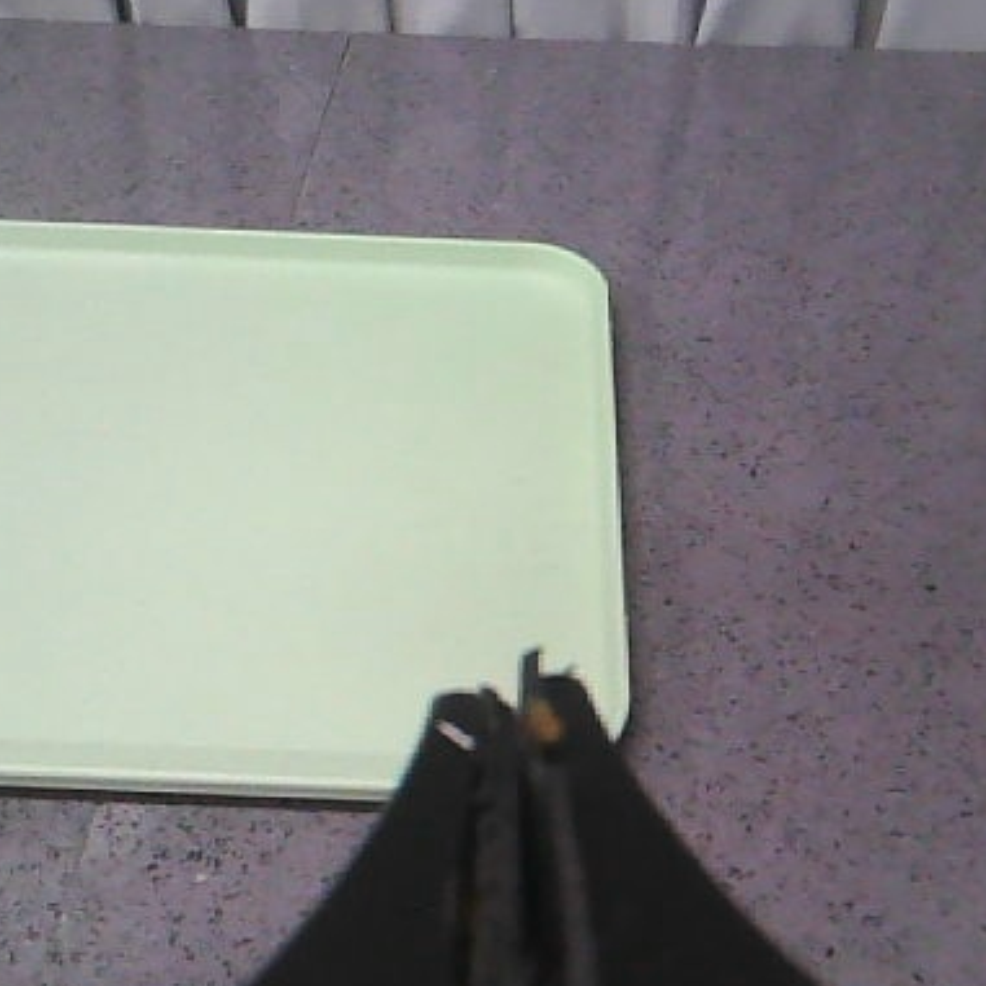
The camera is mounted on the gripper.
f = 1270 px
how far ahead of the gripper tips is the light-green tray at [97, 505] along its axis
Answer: approximately 11.0 in
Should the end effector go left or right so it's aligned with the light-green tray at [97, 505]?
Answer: left
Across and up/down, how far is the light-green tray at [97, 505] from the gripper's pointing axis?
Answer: left: 5.2 in / down: 3.7 in
